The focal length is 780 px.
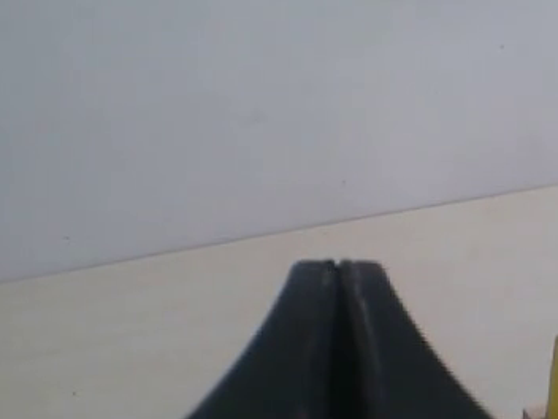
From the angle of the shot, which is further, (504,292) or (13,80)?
(504,292)

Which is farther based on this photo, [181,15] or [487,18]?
[487,18]

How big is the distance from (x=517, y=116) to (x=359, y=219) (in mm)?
183

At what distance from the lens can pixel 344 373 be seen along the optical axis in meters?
0.099

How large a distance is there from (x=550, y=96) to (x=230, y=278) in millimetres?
350

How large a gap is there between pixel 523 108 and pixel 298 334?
691mm

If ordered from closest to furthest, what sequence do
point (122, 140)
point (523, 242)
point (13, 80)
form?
point (13, 80), point (122, 140), point (523, 242)

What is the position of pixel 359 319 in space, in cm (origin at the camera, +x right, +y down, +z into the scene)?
(1.0, 1.3, 9.8)

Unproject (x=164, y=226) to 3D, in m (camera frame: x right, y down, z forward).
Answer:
(-0.101, 0.014, 0.711)

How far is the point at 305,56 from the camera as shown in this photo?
65.0cm

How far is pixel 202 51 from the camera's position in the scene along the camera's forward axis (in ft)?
2.058

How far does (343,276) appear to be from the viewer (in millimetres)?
110

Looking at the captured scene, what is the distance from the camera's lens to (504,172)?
0.773m

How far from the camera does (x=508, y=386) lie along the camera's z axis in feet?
1.882

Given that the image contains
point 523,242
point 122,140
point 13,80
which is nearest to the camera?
point 13,80

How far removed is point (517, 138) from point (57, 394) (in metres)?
0.465

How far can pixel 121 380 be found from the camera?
600 mm

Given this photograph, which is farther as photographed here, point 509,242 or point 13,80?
point 509,242

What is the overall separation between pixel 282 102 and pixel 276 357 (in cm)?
59.0

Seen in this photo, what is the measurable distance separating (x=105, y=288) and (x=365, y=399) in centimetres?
62.4

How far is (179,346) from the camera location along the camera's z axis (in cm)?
62.4

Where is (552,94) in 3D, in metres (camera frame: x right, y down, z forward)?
(0.265, -0.110, 0.734)

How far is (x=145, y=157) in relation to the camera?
0.668 m
